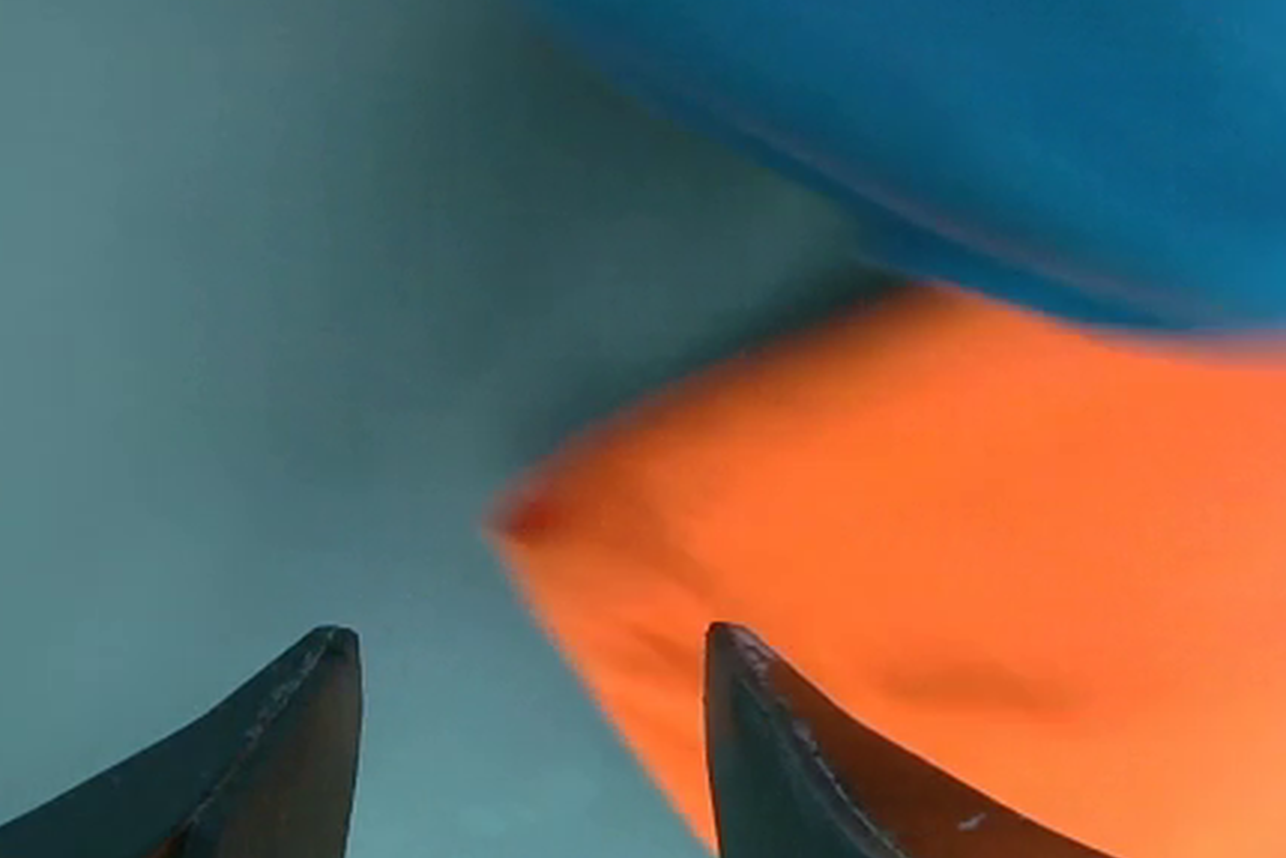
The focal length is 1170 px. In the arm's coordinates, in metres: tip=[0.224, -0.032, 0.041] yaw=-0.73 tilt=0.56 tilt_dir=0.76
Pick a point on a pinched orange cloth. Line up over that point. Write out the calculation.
Pinched orange cloth: at (1140, 584)
Going straight down, the gripper lands at: (522, 584)
Gap right in the image: about 0.094 m
Gap up in the image: about -0.003 m
Image right, in the arm's axes = (cos(yaw), sin(yaw)) = (cos(-0.73), sin(-0.73)) = (0.745, -0.667)
Image up, in the arm's axes = (-sin(yaw), cos(yaw)) = (0.667, 0.745)
Move = gap right * image right + gap up * image up = 0.094 * (0.745, -0.667) + (-0.003) * (0.667, 0.745) = (0.068, -0.065) m
Target = tip + move = (0.224, -0.032) + (0.068, -0.065) = (0.292, -0.097) m
Distance to move = sqrt(0.068^2 + (-0.065)^2) = 0.094 m
Lined up before moving (within 0.02 m)? 0.094 >= 0.02, so no
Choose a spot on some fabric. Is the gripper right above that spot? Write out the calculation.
Fabric: at (1114, 46)
Going straight down, the gripper lands at: (522, 584)
Gap right in the image: about 0.057 m
Gap up in the image: about 0.071 m
Image right, in the arm's axes = (cos(yaw), sin(yaw)) = (cos(-0.73), sin(-0.73)) = (0.745, -0.667)
Image up, in the arm's axes = (-sin(yaw), cos(yaw)) = (0.667, 0.745)
Move = gap right * image right + gap up * image up = 0.057 * (0.745, -0.667) + 0.071 * (0.667, 0.745) = (0.090, 0.015) m
Target = tip + move = (0.224, -0.032) + (0.090, 0.015) = (0.314, -0.017) m
Distance to move = sqrt(0.090^2 + 0.015^2) = 0.091 m
Lined up (within 0.02 m)? 0.091 >= 0.02, so no
